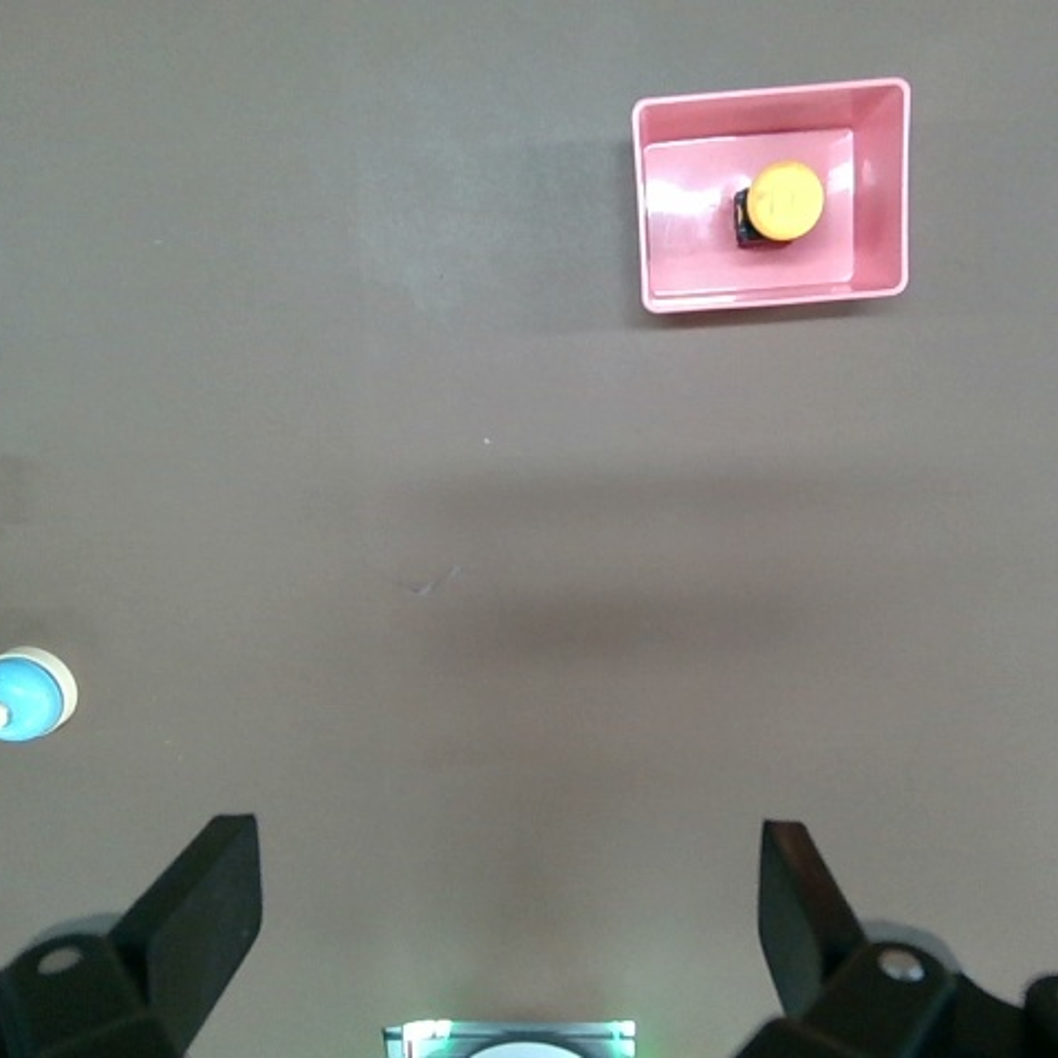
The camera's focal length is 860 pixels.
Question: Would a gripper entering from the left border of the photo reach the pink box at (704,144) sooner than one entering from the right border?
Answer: no

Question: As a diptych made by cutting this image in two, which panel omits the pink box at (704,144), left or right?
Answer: left

